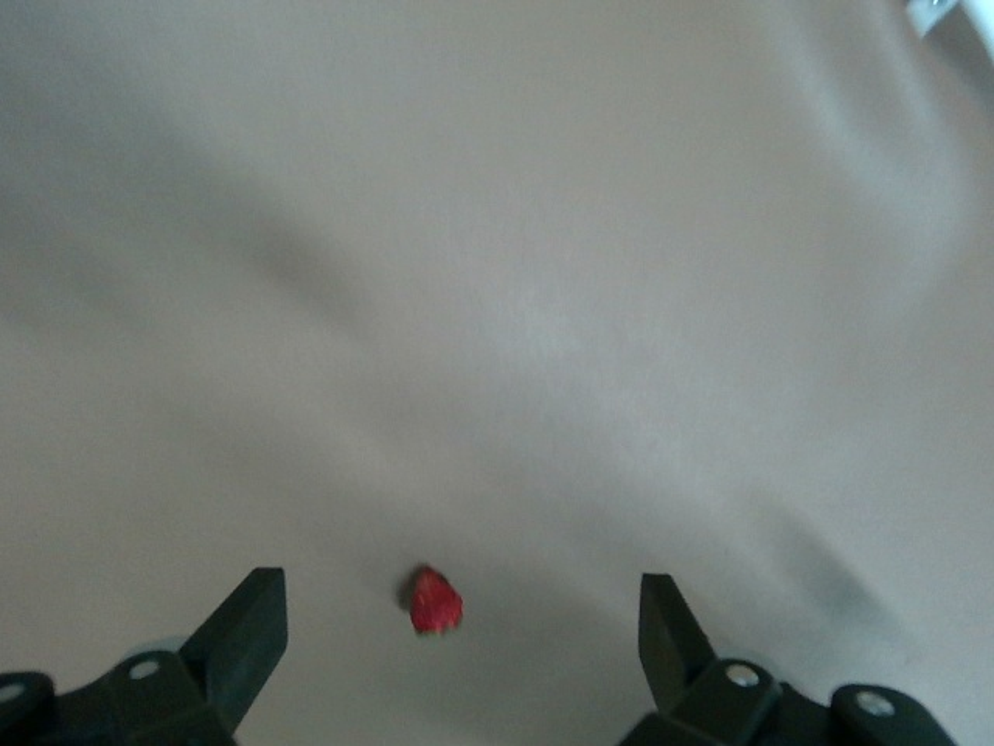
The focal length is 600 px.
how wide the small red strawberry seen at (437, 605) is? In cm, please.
3.1 cm
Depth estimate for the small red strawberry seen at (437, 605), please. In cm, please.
35.5 cm
